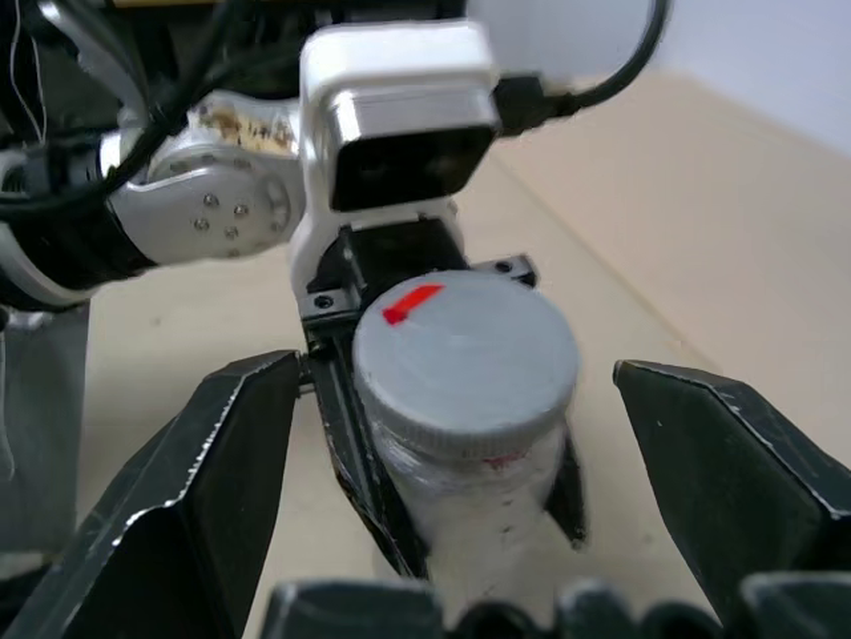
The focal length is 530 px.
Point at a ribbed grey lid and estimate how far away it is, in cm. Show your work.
Position in the image: (468, 378)
Endpoints: (354, 365), (579, 365)
Size in the image = 579 - 354 = 225 px
Physical size ≈ 4.4 cm
Depth = focal length · physical size / size in the image = 530 · 4.4 / 225 = 10.4 cm
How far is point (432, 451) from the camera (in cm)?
9.7
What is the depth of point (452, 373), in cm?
10.0
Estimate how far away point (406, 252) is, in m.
0.17
